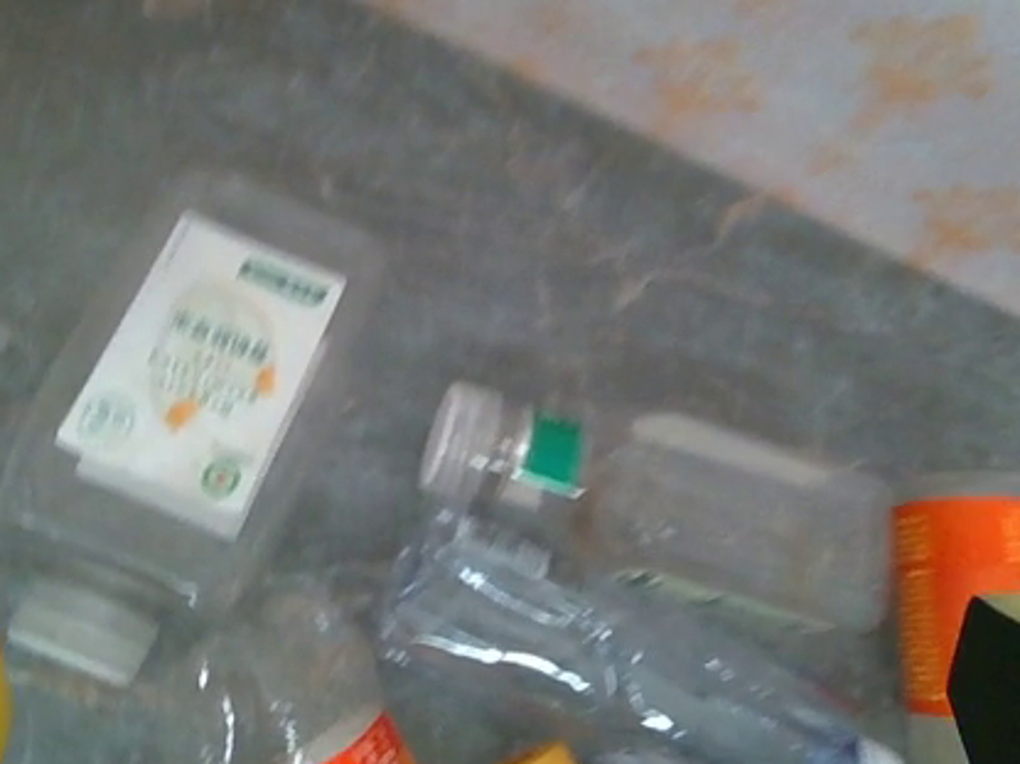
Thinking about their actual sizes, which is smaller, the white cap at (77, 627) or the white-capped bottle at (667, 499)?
the white cap
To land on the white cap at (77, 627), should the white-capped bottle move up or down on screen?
down
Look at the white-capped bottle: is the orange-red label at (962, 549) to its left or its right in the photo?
right
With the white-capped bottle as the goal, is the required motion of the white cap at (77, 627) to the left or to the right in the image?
right
